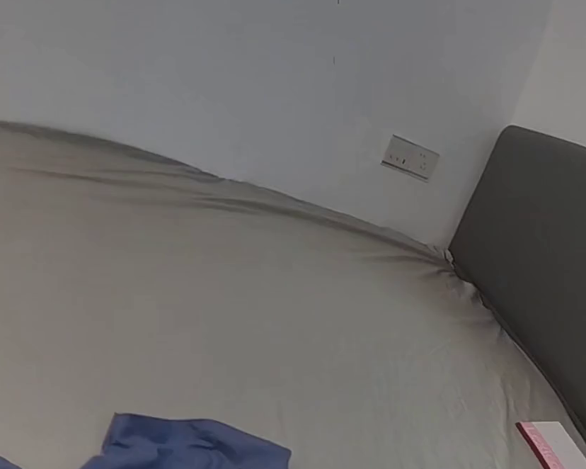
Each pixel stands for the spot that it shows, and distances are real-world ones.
Point (x=354, y=242) lies at a distance from point (x=105, y=241) of about 65.5 centimeters.
The z-distance from the camera to point (x=105, y=241) is 63.4 centimeters.
Point (x=354, y=242) is at a depth of 108.1 centimeters.
The camera is separated from point (x=223, y=187) by 113.5 centimeters.
A straight line from point (x=59, y=358) to point (x=403, y=211) would be 116.7 centimeters long.
In camera coordinates, point (x=464, y=149) has a depth of 126.7 centimeters.
From the camera, point (x=52, y=73) is more distant than point (x=59, y=358) by 68.6 centimeters.
Relative to the camera, point (x=403, y=211) sits at a depth of 133.4 centimeters.
